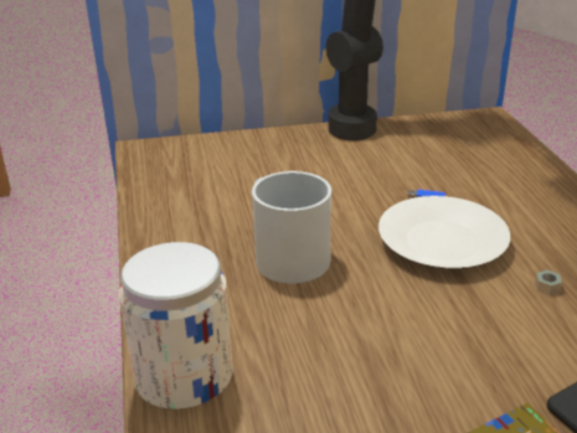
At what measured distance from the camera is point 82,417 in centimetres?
167.7

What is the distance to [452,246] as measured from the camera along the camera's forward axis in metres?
0.856

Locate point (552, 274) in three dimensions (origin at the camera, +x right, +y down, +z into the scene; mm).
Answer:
(294, 65, 787)

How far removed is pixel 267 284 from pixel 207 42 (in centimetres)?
44.2

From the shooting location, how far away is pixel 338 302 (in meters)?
0.779

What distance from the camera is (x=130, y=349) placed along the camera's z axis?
0.641 metres

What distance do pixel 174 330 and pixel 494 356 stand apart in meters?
0.310

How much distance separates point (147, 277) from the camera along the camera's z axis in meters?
0.615

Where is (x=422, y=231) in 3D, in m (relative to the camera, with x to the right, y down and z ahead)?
(0.165, 0.018, 0.886)

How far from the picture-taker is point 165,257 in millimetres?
639

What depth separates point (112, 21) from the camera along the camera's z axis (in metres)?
1.048

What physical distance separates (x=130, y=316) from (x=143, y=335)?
0.060 feet

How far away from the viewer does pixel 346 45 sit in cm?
103.6

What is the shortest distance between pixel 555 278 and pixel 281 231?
0.309m

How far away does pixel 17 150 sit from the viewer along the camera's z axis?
2.806 m

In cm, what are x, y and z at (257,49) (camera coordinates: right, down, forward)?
(-4.5, -25.1, 110.7)

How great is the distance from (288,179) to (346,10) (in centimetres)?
32.3

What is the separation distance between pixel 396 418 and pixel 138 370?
22.7 centimetres
